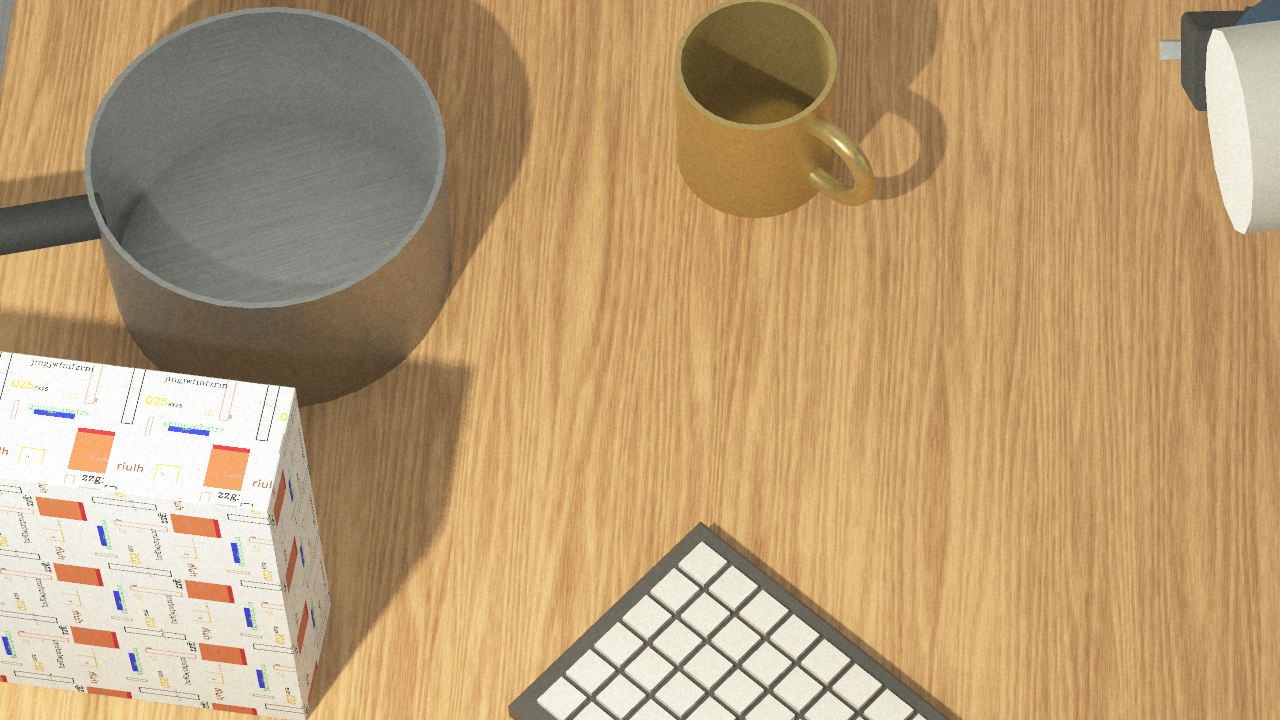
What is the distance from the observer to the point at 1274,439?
7.115 ft

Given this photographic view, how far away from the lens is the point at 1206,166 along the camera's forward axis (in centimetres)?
225.0

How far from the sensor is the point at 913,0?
2.31 m

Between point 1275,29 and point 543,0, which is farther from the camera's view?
point 543,0

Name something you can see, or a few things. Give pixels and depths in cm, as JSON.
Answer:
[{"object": "pot", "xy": [265, 202], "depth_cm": 224.5}]

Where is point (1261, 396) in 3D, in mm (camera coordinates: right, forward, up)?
(295, 2181, -17)

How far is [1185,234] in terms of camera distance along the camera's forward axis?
7.315ft

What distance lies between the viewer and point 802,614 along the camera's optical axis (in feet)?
6.92

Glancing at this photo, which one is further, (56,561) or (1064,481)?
(1064,481)

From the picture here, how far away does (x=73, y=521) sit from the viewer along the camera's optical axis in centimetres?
196.9

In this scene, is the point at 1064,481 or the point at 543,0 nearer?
the point at 1064,481

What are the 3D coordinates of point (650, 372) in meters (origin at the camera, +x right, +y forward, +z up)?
(0.005, 2.195, -0.006)

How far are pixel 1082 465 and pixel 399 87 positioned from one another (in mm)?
372

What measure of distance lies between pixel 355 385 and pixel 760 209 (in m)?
0.22

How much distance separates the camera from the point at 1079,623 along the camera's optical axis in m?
2.12

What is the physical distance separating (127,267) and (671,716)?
32.8 cm

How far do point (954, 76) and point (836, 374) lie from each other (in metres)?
0.18

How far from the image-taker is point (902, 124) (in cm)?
226.6
